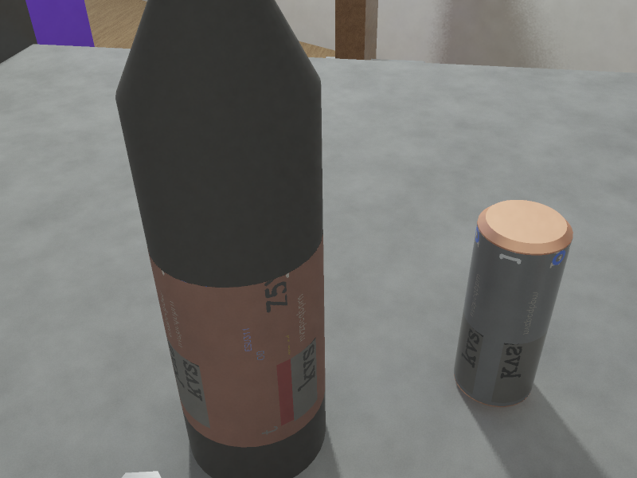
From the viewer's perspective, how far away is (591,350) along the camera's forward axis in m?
0.457

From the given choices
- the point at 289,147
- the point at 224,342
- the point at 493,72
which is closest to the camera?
the point at 289,147

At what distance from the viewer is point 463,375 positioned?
416 mm

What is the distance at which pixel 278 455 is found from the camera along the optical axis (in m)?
0.356

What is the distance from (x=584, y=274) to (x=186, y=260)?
1.250ft

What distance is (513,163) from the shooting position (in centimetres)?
68.8

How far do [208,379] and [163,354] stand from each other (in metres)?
0.154

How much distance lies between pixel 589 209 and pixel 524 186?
0.225ft

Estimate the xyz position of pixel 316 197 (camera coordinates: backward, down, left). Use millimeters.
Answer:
(-286, -19, 1)

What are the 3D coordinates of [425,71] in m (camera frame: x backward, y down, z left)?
(-0.920, -0.247, -0.158)

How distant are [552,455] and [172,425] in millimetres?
242

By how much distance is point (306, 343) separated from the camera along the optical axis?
0.323 meters

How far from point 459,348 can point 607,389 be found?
0.109 metres

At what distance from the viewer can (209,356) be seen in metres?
0.308

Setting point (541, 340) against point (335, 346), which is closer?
point (541, 340)

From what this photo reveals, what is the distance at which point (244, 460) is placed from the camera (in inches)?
13.91

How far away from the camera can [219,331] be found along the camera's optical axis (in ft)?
0.971

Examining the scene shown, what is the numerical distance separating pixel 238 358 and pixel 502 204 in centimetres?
18.1

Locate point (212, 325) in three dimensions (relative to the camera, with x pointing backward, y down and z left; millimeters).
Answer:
(-294, 41, 50)

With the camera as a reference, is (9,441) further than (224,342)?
Yes

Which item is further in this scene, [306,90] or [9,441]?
[9,441]

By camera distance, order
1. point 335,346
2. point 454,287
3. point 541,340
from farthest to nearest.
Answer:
point 454,287 > point 335,346 > point 541,340

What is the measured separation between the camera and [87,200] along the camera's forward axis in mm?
638
